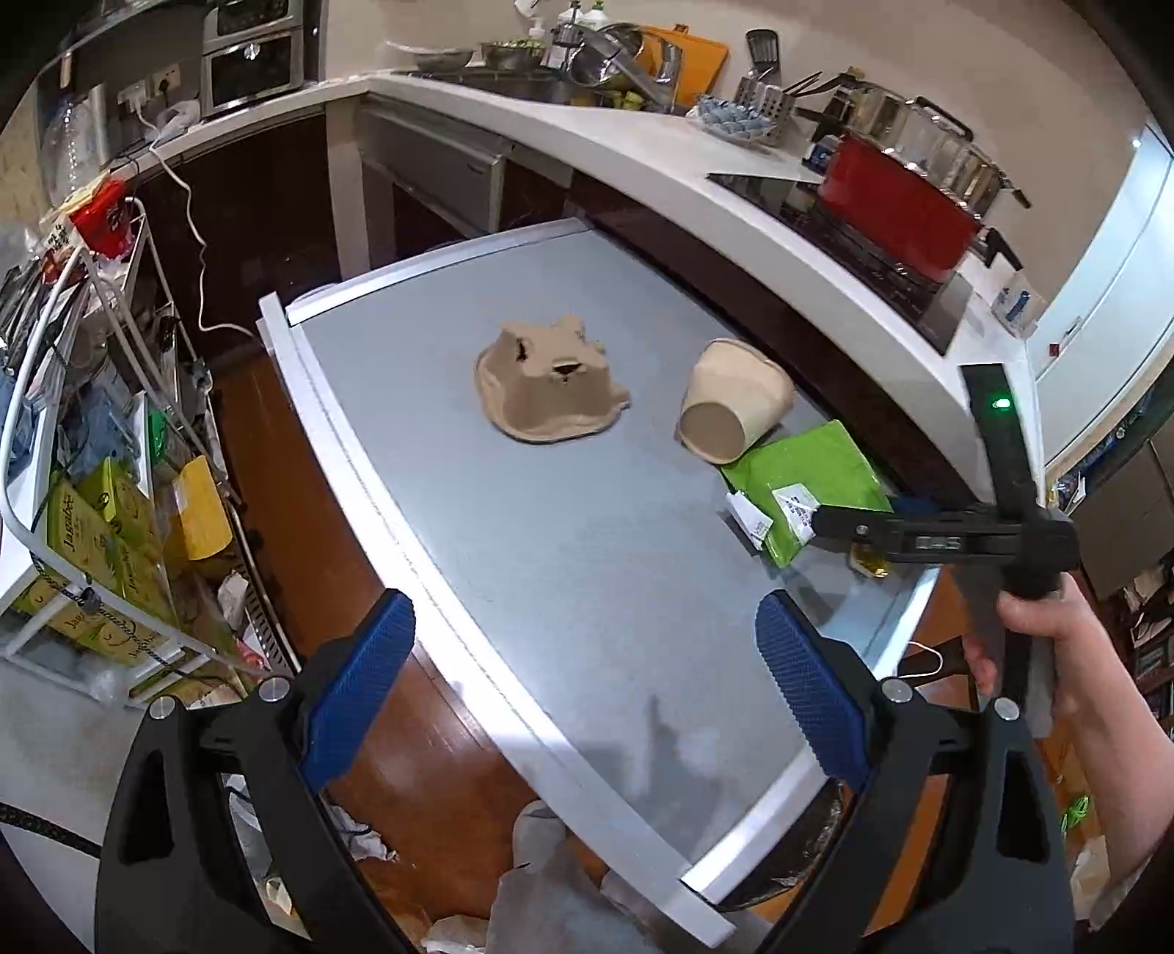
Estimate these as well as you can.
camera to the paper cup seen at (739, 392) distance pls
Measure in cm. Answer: 29.8
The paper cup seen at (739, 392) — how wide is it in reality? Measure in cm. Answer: 6.7
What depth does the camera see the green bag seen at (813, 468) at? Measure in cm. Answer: 29.3
